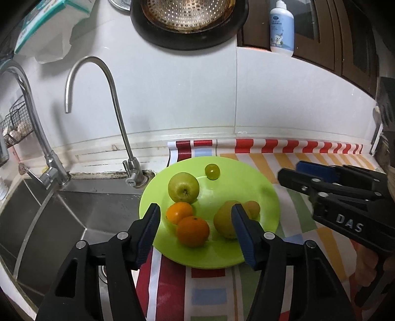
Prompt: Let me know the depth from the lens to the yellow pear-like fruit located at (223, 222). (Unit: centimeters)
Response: 16.9

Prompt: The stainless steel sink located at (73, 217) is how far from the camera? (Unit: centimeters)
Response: 24.3

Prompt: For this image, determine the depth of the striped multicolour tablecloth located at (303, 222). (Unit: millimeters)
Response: 193

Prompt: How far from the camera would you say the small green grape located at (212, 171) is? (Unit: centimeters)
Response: 27.1

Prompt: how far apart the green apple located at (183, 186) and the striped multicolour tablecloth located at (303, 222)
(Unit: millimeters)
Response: 208

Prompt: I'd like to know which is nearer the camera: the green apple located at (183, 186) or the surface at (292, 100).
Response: green apple located at (183, 186)

